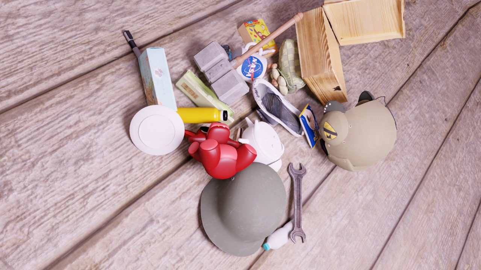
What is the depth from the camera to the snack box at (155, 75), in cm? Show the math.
Edge pixels: (150, 47), (162, 105)
Physical size across the line of sight ≈ 15.6 cm
Size in the image = sqrt((162 - 150)^2 + (105 - 47)^2) = 59 px
Focal length ≈ 340 px
Distance = focal length * physical size / size in the image = 340 * 15.6 / 59 = 89.9 cm
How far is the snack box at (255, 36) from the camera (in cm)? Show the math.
Edge pixels: (248, 21), (268, 57)
Physical size across the line of sight ≈ 14.2 cm
Size in the image = sqrt((268 - 248)^2 + (57 - 21)^2) = 41 px
Distance = focal length * physical size / size in the image = 340 * 14.2 / 41 = 117.8 cm
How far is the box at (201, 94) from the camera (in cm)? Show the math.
Edge pixels: (181, 77), (230, 123)
Physical size across the line of sight ≈ 19.4 cm
Size in the image = sqrt((230 - 181)^2 + (123 - 77)^2) = 67 px
Distance = focal length * physical size / size in the image = 340 * 19.4 / 67 = 98.4 cm
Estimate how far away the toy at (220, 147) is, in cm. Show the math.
Edge pixels: (185, 130), (232, 177)
Physical size across the line of sight ≈ 17.4 cm
Size in the image = sqrt((232 - 185)^2 + (177 - 130)^2) = 66 px
Distance = focal length * physical size / size in the image = 340 * 17.4 / 66 = 89.6 cm
